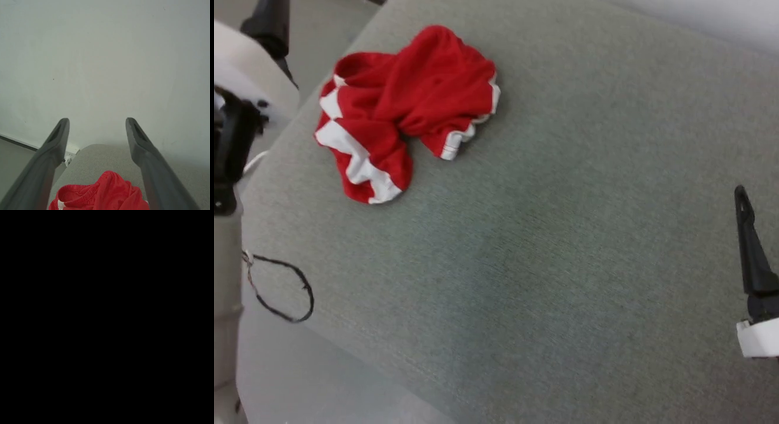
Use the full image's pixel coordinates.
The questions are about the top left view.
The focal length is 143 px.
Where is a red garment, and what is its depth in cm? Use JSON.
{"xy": [103, 194], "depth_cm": 33.9}
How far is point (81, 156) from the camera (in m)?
0.541
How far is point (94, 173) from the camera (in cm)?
46.1
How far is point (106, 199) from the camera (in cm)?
33.3
